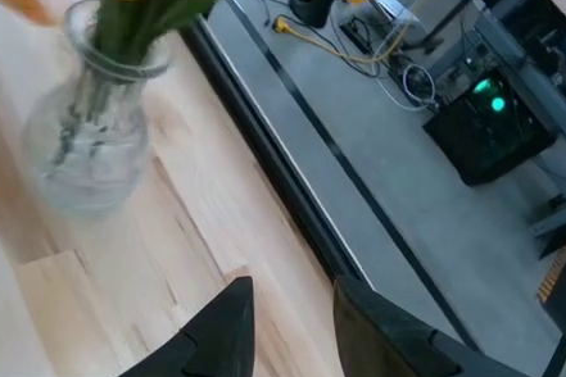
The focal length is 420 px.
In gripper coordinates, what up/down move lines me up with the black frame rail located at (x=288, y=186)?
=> down 46 millimetres
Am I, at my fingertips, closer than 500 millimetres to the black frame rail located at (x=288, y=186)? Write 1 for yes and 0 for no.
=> 1
